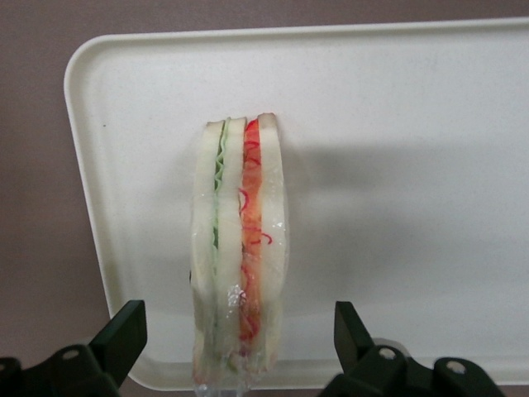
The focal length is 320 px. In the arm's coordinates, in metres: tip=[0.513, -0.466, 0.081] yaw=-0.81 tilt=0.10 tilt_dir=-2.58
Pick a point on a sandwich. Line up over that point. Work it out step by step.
Sandwich: at (240, 249)
Spot straight below the gripper: (242, 305)
Gap right in the image ≈ 0.000 m
Gap up in the image ≈ 0.032 m
Image right, in the arm's axes = (cos(yaw), sin(yaw)) = (cos(-0.81), sin(-0.81)) = (0.689, -0.724)
Image up, in the arm's axes = (-sin(yaw), cos(yaw)) = (0.724, 0.689)
Move = gap right × image right + gap up × image up = 0.000 × (0.689, -0.724) + 0.032 × (0.724, 0.689) = (0.023, 0.022) m
Goal = tip + move = (0.513, -0.466) + (0.023, 0.022) = (0.536, -0.444) m
Length of the move = √(0.023² + 0.022²) = 0.032 m
Lined up already (within 0.02 m)? 0.032 ≥ 0.02, so no
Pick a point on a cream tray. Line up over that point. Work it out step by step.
Cream tray: at (396, 149)
Spot straight below the gripper: (242, 305)
Gap right in the image ≈ 0.099 m
Gap up in the image ≈ 0.071 m
Image right, in the arm's axes = (cos(yaw), sin(yaw)) = (cos(-0.81), sin(-0.81)) = (0.689, -0.724)
Image up, in the arm's axes = (-sin(yaw), cos(yaw)) = (0.724, 0.689)
Move = gap right × image right + gap up × image up = 0.099 × (0.689, -0.724) + 0.071 × (0.724, 0.689) = (0.120, -0.023) m
Goal = tip + move = (0.513, -0.466) + (0.120, -0.023) = (0.633, -0.489) m
Length of the move = √(0.120² + (-0.023)²) = 0.122 m
Lined up already (within 0.02 m)? 0.122 ≥ 0.02, so no
